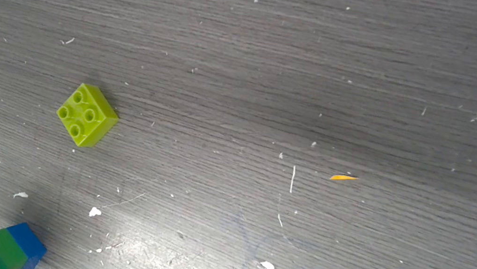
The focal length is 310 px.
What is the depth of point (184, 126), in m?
0.230
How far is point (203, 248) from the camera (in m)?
0.226
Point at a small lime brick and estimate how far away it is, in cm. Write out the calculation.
Location: (88, 116)
Edge pixels: (69, 133), (104, 98)
Size in the image = sqrt((104 - 69)^2 + (133 - 98)^2) = 49 px
True size: about 3.6 cm
Distance from the camera = focal length * true size / size in the image = 310 * 3.6 / 49 = 22.8 cm
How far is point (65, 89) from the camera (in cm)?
26.4
